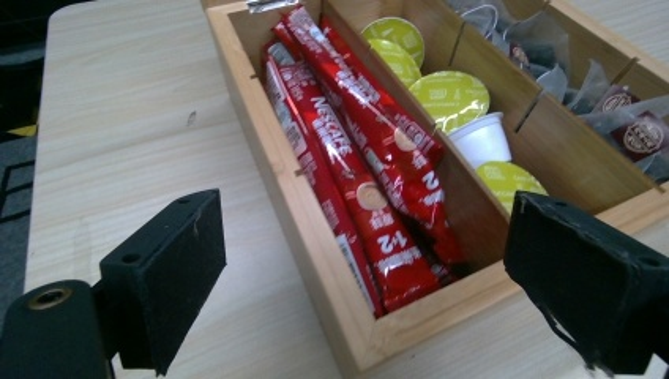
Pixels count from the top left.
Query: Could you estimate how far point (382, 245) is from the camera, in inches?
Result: About 5.7 inches
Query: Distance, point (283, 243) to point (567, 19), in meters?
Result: About 0.236 meters
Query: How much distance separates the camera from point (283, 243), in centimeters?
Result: About 21.0 centimeters
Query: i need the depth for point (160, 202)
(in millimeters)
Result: About 226 millimeters
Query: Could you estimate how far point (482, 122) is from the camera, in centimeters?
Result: About 19.2 centimeters
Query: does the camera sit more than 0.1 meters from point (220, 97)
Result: Yes
